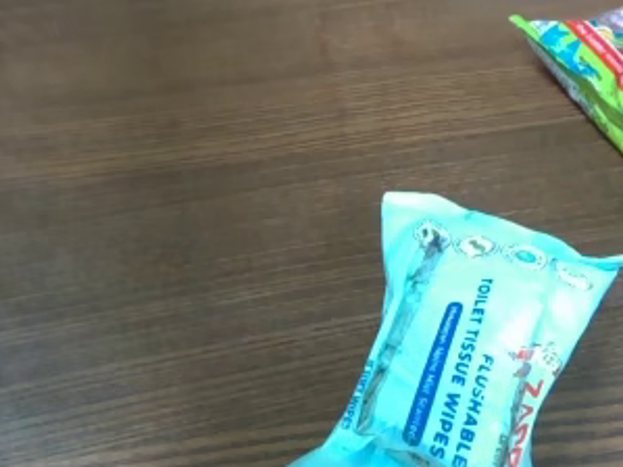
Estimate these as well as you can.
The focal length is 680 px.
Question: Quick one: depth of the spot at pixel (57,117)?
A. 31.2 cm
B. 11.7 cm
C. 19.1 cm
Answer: A

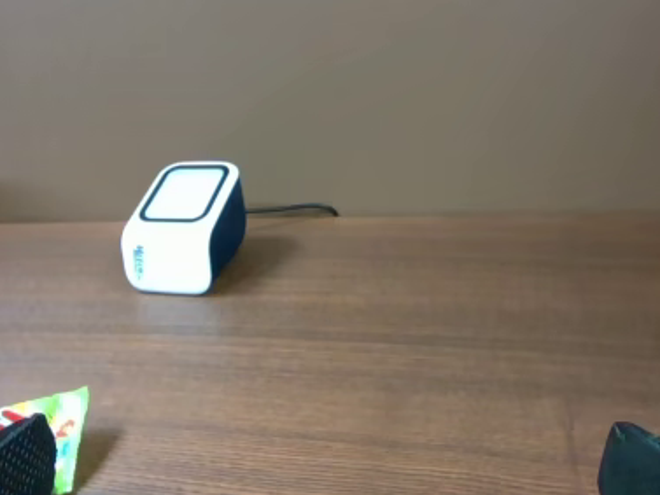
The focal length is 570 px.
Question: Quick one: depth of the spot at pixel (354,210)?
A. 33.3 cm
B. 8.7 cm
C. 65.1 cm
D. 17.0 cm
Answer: C

